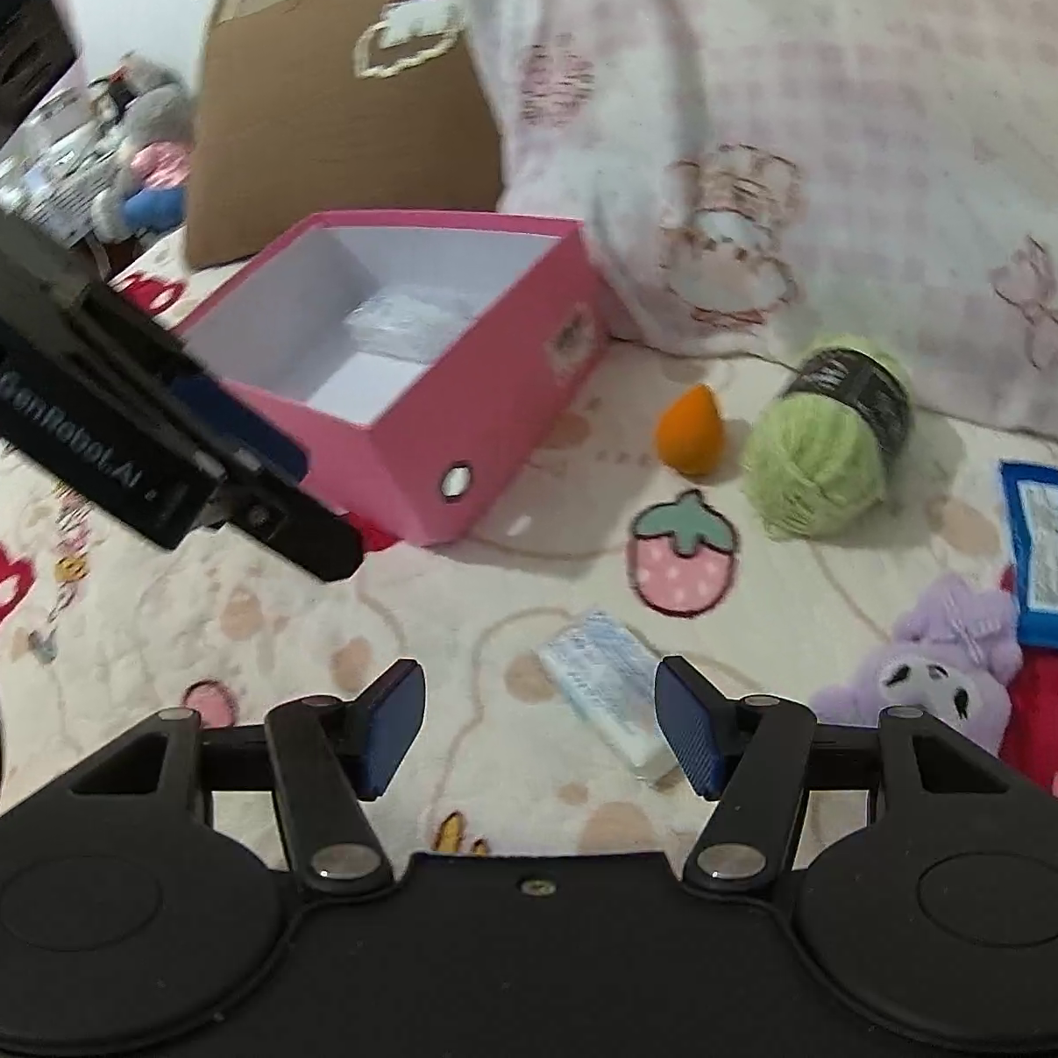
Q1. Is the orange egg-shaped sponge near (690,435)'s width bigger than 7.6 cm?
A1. nope

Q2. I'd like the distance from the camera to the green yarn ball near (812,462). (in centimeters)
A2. about 26.5 cm

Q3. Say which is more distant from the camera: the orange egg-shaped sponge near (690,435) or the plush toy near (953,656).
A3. the orange egg-shaped sponge

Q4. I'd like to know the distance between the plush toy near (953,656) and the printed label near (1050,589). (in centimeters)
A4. about 6.9 cm

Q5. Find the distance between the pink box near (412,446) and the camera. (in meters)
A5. about 0.297 m

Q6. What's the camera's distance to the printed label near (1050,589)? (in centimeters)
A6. about 22.4 cm

